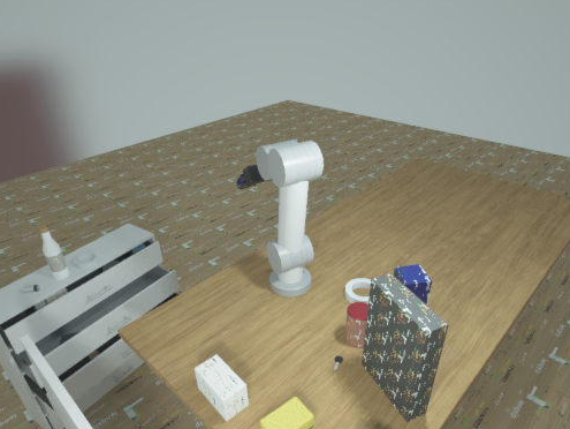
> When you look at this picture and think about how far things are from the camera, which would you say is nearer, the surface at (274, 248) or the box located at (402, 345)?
box located at (402, 345)
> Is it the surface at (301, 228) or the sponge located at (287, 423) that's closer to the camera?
sponge located at (287, 423)
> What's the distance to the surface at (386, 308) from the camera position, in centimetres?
90.4
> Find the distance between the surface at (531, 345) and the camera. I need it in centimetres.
214.9
